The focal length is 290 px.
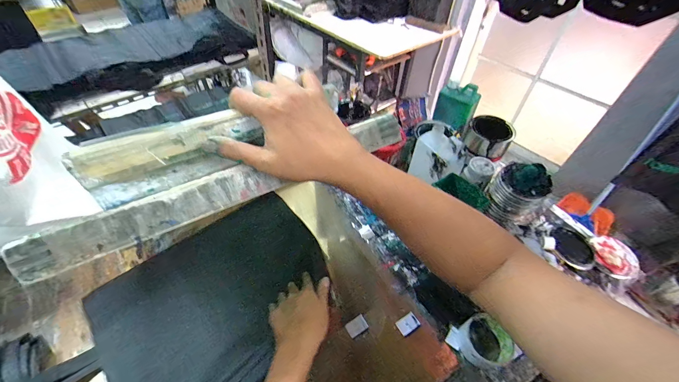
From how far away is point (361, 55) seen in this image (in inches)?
68.21

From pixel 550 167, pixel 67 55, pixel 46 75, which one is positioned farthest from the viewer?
pixel 550 167

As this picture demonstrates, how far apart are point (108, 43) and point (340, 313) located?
147.0 centimetres

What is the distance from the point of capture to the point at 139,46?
120.8 cm

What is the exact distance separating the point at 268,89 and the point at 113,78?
42.94 inches

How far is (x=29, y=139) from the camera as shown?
2.020 ft

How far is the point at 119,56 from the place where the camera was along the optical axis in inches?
44.69

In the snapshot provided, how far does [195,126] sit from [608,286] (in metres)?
0.876

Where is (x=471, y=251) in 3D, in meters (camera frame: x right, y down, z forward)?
(0.144, 0.067, 0.318)

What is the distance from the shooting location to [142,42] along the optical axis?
48.55 inches

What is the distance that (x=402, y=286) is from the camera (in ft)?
2.038

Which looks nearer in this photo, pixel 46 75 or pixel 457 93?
pixel 457 93

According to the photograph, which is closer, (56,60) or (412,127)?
(412,127)

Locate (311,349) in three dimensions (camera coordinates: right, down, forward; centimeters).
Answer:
(-4.0, 23.0, 42.1)

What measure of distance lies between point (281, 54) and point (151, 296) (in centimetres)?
233.7

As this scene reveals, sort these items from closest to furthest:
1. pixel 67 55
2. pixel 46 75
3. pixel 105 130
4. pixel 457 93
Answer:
pixel 457 93 → pixel 46 75 → pixel 67 55 → pixel 105 130

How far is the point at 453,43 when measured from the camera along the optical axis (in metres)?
1.954

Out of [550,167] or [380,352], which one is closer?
[380,352]

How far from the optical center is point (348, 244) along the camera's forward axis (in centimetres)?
68.0

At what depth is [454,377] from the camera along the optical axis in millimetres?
514

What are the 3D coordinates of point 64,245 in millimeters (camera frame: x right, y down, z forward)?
(-237, 47, 251)

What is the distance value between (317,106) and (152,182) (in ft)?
0.612

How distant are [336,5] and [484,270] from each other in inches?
80.76
